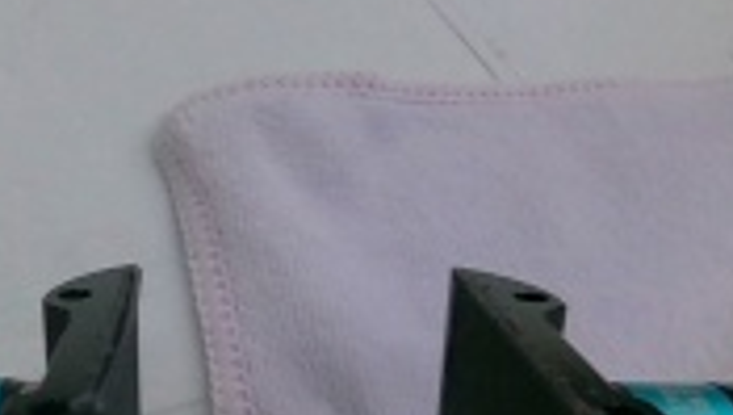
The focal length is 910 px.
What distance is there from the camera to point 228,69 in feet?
0.587

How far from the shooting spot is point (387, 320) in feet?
0.482

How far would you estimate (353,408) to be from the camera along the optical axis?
13.4 centimetres

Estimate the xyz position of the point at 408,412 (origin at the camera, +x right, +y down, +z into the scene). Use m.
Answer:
(0.006, 0.031, 0.136)

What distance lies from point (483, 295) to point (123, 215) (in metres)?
0.072

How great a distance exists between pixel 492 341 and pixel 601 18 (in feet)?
0.471

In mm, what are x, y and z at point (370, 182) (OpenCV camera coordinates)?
(0, -4, 167)

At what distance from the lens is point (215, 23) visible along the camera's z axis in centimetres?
18.8

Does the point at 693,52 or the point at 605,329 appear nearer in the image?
the point at 605,329

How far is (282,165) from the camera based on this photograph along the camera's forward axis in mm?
165

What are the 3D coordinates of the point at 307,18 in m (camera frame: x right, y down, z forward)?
(-0.013, -0.039, 0.196)

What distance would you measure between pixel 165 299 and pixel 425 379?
0.042 meters

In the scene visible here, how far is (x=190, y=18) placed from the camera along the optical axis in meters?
0.187

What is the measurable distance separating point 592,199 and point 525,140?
0.017 metres

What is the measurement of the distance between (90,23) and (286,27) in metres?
0.040

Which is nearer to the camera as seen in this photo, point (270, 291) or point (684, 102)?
point (270, 291)

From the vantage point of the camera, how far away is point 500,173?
17.7 cm

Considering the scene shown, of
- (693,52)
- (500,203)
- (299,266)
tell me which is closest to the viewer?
(299,266)

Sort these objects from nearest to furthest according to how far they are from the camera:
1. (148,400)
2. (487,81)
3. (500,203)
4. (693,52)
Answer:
(148,400), (500,203), (487,81), (693,52)

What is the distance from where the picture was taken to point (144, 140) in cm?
16.1

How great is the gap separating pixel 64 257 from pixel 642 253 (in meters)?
0.101

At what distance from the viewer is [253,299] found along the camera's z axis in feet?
0.468

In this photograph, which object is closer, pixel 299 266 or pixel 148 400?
pixel 148 400
